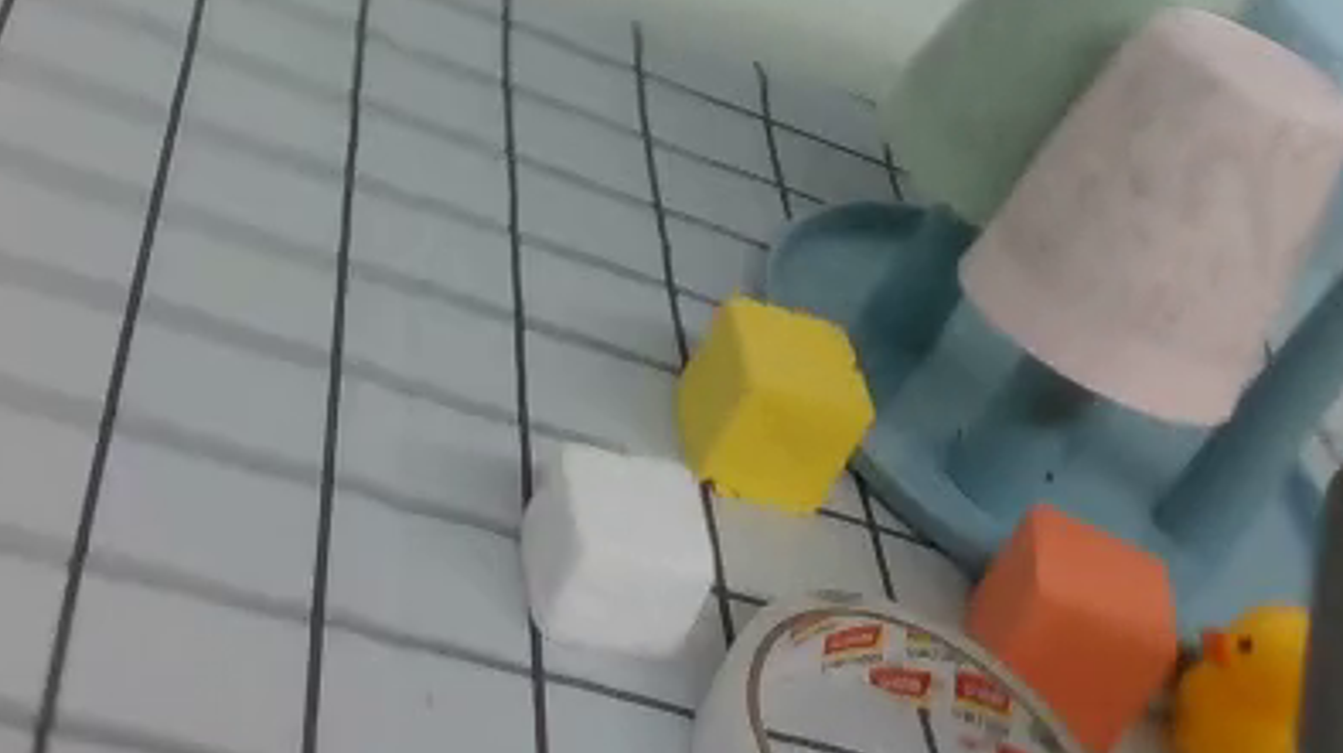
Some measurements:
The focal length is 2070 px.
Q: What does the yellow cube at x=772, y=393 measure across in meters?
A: roughly 0.04 m
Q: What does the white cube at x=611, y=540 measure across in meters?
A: roughly 0.04 m
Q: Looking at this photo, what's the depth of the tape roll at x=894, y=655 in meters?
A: roughly 0.46 m
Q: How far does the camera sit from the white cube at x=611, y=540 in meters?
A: roughly 0.42 m
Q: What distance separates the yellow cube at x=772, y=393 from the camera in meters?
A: roughly 0.48 m
